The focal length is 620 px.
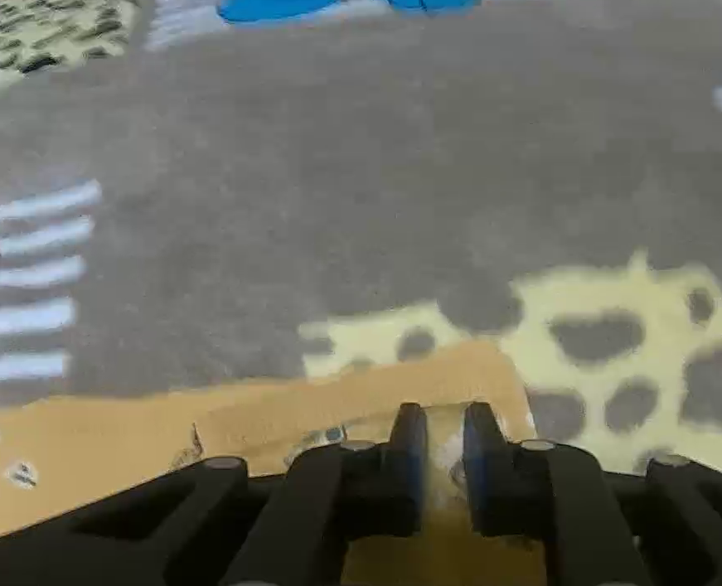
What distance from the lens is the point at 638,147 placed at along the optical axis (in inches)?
9.77

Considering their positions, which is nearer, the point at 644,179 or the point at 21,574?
the point at 21,574

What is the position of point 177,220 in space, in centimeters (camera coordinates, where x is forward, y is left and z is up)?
(23.8, 7.4, 2.8)

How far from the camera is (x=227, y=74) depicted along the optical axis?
32.5cm

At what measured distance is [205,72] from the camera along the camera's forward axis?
1.085 feet

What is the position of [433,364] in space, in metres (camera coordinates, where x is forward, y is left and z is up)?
(0.170, -0.020, -0.020)

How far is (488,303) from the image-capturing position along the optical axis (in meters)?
0.20

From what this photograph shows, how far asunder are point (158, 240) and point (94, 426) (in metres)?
0.09

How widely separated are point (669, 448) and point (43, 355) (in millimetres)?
202

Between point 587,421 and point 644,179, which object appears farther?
point 644,179

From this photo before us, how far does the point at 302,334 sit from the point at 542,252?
88mm

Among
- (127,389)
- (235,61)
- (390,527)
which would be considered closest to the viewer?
(390,527)

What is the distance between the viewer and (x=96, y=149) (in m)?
0.28

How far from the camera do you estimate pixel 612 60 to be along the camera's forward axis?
0.31 meters

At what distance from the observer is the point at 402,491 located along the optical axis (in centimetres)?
8.9

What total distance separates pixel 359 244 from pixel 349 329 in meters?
0.04

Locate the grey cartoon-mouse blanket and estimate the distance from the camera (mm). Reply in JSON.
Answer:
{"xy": [350, 172], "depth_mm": 250}

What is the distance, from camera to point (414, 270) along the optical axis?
0.21 meters
